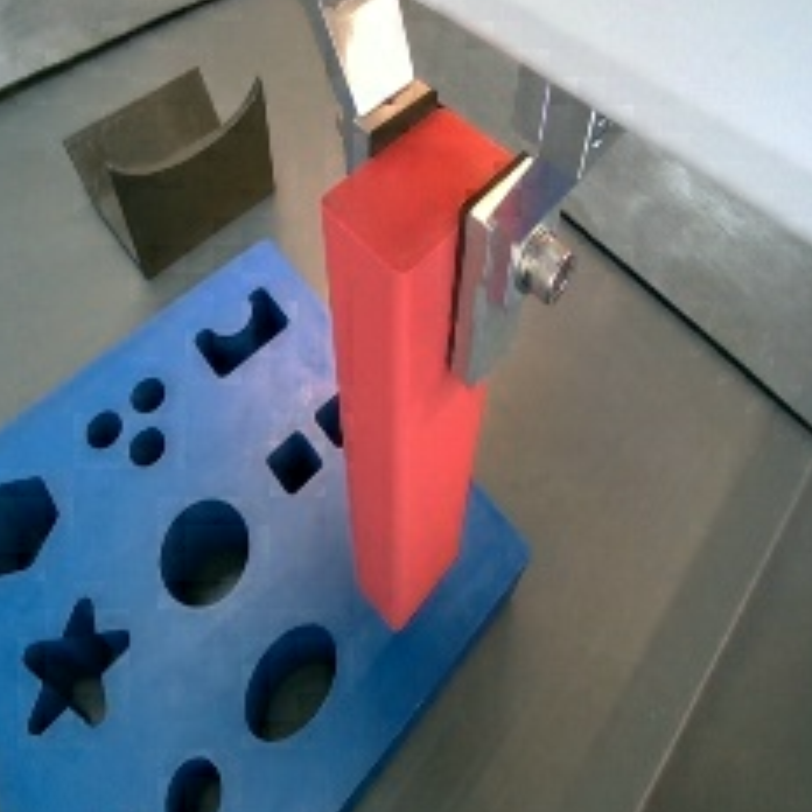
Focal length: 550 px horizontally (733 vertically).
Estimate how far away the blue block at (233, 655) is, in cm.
24.8
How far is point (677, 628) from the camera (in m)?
0.315
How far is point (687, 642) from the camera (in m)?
0.311
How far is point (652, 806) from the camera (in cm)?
27.1
